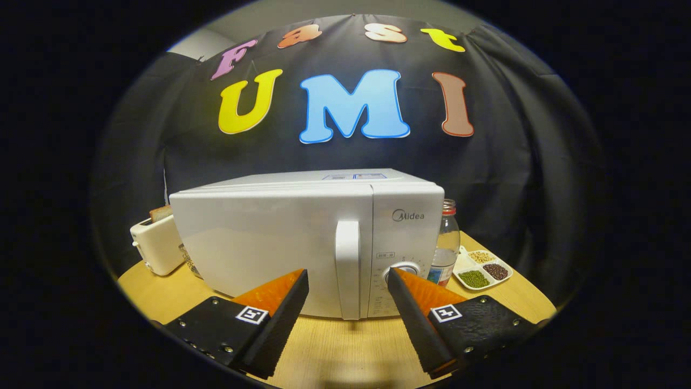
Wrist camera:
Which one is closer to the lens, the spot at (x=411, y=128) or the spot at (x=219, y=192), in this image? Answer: spot at (x=219, y=192)
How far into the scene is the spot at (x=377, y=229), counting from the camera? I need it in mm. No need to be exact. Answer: 158
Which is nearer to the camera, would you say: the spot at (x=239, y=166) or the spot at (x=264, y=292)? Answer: spot at (x=264, y=292)
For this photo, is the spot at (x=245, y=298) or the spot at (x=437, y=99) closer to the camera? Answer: spot at (x=245, y=298)
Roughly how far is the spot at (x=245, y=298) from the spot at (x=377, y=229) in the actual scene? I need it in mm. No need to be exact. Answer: 127
